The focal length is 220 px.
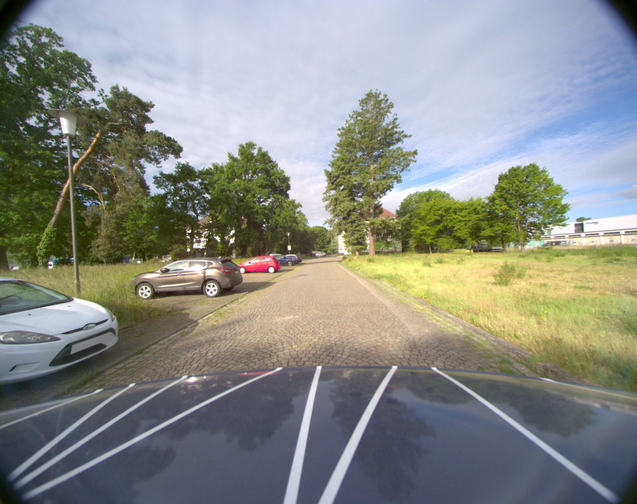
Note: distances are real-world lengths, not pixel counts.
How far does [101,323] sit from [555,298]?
1056 cm

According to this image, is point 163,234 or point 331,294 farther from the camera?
point 163,234

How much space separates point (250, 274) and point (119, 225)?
637 inches

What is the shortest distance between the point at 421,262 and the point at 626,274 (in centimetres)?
1219

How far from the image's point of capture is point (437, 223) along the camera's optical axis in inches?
1786

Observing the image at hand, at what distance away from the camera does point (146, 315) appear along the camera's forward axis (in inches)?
240

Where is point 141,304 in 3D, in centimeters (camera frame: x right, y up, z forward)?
(-491, -137, 616)

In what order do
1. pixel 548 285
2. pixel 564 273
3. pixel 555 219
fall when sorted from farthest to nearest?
pixel 555 219
pixel 564 273
pixel 548 285

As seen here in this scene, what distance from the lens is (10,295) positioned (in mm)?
3731

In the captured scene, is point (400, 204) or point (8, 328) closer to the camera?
point (8, 328)

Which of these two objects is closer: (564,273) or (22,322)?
(22,322)

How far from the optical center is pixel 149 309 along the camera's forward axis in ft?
20.8

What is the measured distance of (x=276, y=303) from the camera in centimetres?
782

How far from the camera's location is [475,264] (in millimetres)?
17019

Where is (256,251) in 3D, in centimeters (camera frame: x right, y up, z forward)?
(-1888, 102, 6688)

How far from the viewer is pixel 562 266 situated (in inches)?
528

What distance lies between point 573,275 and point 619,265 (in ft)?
18.3

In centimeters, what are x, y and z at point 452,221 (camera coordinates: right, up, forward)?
(2388, 596, 4013)

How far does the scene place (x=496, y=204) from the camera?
28.1 metres

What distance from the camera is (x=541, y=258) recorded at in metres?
18.9

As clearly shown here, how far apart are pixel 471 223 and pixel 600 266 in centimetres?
2772

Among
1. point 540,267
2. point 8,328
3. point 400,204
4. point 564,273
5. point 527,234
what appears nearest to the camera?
point 8,328

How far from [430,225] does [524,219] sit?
50.7 feet
